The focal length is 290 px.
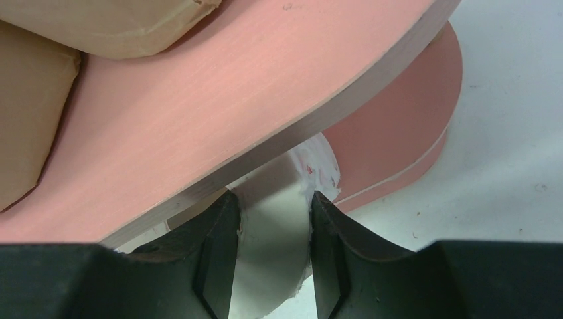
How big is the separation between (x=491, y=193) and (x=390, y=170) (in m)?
0.215

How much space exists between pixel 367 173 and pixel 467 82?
0.253m

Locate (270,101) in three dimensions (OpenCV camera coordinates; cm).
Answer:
(-0.2, -1.5, 7.7)

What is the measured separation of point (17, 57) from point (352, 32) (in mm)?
111

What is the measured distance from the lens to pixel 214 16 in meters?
0.089

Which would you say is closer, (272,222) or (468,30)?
(272,222)

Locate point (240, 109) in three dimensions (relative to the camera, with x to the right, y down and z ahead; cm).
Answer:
(-1.1, -1.4, 8.1)

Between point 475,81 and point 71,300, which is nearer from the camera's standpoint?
point 71,300

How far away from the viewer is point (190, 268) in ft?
0.199

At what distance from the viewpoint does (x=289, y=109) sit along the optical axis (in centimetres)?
7.4

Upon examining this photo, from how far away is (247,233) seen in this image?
12.9cm

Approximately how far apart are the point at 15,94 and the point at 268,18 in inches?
3.68

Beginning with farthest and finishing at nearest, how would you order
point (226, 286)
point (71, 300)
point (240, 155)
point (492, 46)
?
1. point (492, 46)
2. point (226, 286)
3. point (240, 155)
4. point (71, 300)

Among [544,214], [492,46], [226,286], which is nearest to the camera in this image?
[226,286]

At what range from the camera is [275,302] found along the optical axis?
0.424ft

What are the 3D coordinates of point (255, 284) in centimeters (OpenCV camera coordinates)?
(-1.1, 5.6, 13.0)

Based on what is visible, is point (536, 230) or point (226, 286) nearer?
point (226, 286)

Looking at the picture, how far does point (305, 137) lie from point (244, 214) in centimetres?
6.1

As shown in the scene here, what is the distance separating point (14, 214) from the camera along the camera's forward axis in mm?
129

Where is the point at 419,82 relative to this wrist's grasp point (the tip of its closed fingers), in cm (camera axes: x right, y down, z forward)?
(10.8, -7.5, 6.5)

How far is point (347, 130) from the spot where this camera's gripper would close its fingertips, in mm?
111

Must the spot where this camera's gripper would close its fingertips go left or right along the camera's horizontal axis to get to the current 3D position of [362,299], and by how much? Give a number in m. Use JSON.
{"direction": "right", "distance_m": 0.020}

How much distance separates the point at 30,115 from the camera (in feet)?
0.347

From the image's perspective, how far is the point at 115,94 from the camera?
107 millimetres

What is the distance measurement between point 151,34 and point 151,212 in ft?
0.180

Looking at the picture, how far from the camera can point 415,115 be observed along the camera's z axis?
213mm

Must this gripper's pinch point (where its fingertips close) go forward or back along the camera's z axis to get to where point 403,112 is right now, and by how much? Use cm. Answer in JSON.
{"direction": "forward", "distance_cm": 6.8}
